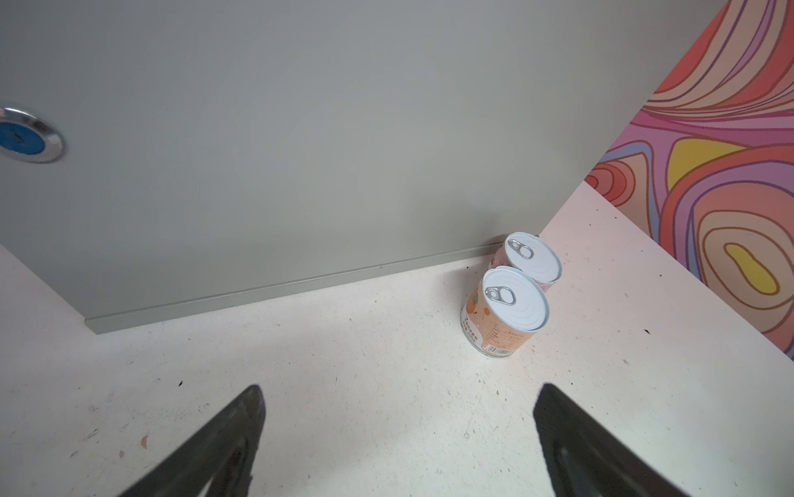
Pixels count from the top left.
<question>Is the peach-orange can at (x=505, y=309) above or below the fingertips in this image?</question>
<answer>above</answer>
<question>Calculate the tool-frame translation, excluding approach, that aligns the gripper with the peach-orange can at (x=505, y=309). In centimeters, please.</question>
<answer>right by 11.0 / down by 9.4</answer>
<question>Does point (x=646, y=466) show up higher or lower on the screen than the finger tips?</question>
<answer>lower</answer>
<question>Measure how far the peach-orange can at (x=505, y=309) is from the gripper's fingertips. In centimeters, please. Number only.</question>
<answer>21.7</answer>
